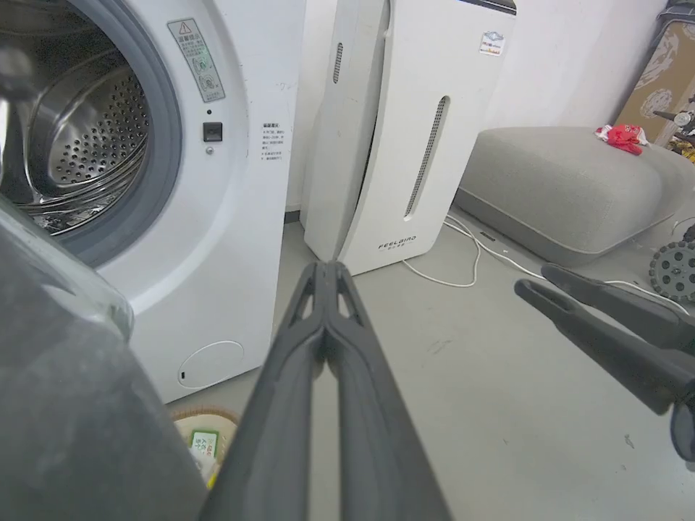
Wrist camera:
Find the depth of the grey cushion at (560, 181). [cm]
109.0 centimetres.
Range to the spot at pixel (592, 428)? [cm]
76.3 centimetres.
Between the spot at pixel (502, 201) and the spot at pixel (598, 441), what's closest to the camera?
The spot at pixel (598, 441).
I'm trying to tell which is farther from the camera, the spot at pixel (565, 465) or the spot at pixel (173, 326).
The spot at pixel (565, 465).
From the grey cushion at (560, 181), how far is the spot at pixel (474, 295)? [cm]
44.7 centimetres.
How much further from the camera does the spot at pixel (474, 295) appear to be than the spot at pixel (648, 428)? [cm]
25.7 centimetres.
